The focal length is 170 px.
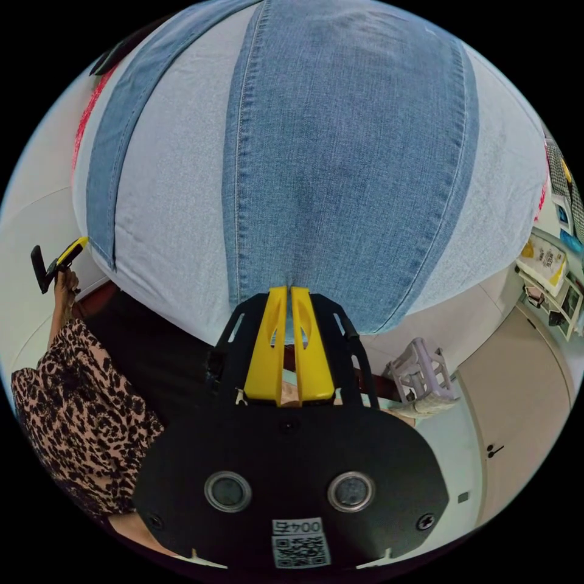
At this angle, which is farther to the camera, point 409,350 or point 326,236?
point 409,350

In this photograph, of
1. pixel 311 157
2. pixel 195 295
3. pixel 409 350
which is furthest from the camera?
pixel 409 350

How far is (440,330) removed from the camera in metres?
1.09

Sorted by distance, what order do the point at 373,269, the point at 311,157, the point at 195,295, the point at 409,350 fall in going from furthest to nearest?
the point at 409,350
the point at 195,295
the point at 373,269
the point at 311,157

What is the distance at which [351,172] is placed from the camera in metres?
0.13

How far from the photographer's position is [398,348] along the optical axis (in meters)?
1.28

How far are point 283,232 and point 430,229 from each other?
15.5 cm

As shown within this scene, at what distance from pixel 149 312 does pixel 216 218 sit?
32.6cm

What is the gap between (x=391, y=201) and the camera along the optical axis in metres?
0.13

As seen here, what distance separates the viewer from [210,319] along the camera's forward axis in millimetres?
275

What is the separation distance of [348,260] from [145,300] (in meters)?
0.40

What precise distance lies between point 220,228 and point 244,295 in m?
0.09

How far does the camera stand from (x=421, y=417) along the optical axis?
33.34 inches

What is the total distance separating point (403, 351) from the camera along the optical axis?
1.29m

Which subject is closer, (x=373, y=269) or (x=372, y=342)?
(x=373, y=269)

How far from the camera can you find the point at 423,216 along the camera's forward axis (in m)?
0.13

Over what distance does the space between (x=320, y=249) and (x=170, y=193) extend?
211 mm

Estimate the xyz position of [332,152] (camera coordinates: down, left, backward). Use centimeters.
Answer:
(-13.0, -3.9, -12.0)

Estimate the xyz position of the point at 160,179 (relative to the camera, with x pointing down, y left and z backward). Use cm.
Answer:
(-16.0, 17.6, -16.0)

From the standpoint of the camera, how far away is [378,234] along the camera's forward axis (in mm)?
150

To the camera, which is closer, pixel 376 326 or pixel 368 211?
pixel 368 211

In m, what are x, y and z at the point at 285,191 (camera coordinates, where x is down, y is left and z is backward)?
(-0.101, 0.004, -0.148)

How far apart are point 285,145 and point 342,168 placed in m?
0.06
